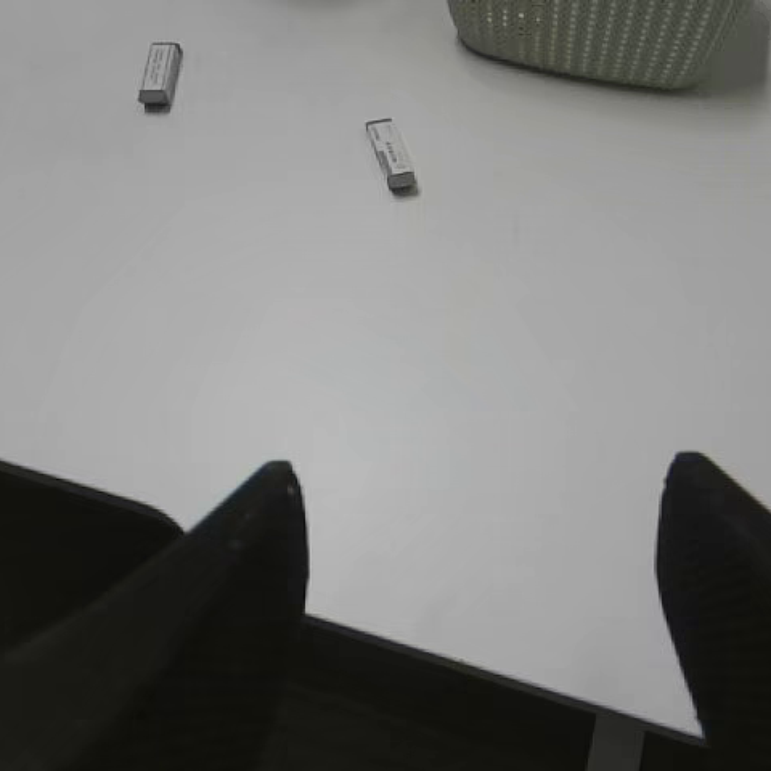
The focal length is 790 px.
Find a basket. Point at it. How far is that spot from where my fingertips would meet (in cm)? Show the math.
Where the fingertips would meet: pixel (488, 521), depth ≈ 12.1 cm
Basket: pixel (659, 44), depth ≈ 48.3 cm
Forward = object depth - fingertip depth = 48.3 - 12.1 = 36.2 cm
Right of the fingertips ≈ 10.0 cm
Down from the fingertips ≈ -21.6 cm
Straight-line distance = √(forward² + right² + down²) = √(36.2² + 10.0² + (-21.6)²) = 43.3 cm
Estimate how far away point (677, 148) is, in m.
0.492
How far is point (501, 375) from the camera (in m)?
0.393
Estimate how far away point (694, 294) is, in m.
0.428
